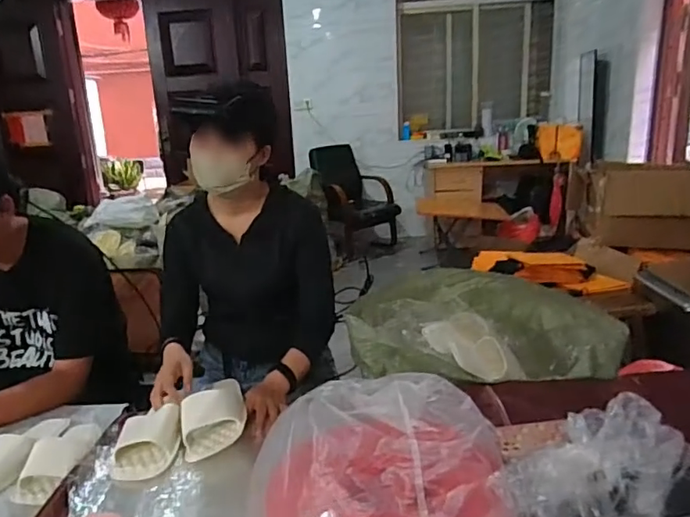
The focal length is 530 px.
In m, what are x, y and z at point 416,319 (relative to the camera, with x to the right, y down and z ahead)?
(0.168, 0.146, 1.256)

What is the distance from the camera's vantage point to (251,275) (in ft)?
4.298

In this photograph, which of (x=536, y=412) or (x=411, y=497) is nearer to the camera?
(x=411, y=497)

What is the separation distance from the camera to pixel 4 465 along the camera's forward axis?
883mm

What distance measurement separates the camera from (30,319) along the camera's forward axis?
4.360ft

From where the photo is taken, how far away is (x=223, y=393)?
3.273 ft

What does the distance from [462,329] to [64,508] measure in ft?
2.810

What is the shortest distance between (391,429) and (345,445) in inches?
3.20

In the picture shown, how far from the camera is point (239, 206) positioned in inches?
49.27

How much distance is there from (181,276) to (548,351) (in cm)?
98.6

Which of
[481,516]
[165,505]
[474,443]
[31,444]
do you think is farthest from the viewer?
[31,444]

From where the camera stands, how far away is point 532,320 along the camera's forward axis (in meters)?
1.444

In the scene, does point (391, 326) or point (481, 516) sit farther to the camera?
point (391, 326)

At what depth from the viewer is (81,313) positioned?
51.94 inches

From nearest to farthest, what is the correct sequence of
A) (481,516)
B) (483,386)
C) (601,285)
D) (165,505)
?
1. (481,516)
2. (165,505)
3. (483,386)
4. (601,285)

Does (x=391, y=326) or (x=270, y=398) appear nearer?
(x=270, y=398)

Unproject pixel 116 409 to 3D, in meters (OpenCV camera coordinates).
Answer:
(-0.486, 0.322, 1.102)

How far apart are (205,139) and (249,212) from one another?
226 mm

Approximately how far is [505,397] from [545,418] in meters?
0.101

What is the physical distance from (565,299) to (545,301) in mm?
49

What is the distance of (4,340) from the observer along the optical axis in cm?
137.7

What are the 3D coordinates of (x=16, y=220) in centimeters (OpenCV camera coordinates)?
(-80.3, -9.3, 125.7)

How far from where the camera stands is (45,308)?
1.277 m
